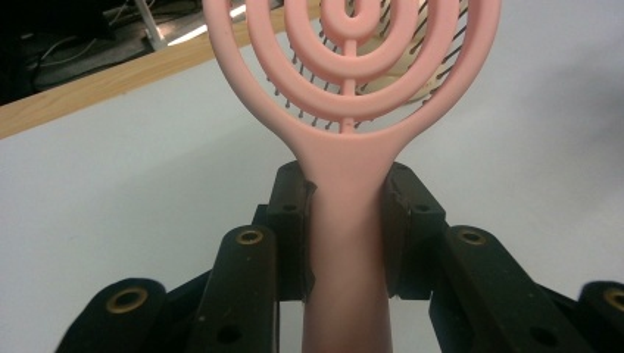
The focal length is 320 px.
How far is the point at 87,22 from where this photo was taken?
53.74 inches

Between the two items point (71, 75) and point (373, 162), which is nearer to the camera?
point (373, 162)

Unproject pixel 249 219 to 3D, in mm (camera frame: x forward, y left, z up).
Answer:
(237, 46, -32)

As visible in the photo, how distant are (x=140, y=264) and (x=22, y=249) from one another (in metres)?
0.093

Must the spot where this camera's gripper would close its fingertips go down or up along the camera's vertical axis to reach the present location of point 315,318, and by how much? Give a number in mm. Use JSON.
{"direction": "down", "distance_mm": 28}

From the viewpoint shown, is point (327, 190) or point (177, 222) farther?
point (177, 222)

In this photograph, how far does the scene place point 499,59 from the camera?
1.118ft

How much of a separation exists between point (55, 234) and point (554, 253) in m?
0.355

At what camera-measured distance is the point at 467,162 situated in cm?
26.0

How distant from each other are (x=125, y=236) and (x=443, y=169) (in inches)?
9.80

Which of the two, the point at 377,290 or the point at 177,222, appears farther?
the point at 177,222

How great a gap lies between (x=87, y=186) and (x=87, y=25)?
1517 millimetres

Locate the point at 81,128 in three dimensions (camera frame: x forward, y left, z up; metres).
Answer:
(0.307, 0.223, 0.047)

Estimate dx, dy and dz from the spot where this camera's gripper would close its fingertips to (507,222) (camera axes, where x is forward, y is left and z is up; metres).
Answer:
(0.113, -0.129, -0.025)

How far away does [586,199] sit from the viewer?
23.5 cm

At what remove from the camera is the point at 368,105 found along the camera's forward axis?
0.248ft

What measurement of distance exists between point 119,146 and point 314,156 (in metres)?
0.276

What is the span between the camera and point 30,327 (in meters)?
0.198

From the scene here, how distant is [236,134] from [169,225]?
99 millimetres

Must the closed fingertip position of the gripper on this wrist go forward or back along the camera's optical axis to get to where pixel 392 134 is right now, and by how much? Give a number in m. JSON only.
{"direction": "back", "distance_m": 0.034}

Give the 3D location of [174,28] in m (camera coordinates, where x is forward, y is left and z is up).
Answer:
(1.645, 0.714, 0.768)

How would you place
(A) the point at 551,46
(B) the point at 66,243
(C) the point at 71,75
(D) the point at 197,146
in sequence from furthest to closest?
(C) the point at 71,75 → (A) the point at 551,46 → (D) the point at 197,146 → (B) the point at 66,243

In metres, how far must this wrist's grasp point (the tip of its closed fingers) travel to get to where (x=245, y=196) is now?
0.150

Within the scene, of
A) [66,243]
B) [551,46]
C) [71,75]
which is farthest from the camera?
[71,75]

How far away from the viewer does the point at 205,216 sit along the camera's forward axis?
0.241 meters

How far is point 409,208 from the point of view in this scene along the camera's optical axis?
0.067 m

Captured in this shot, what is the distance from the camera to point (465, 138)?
0.275 meters
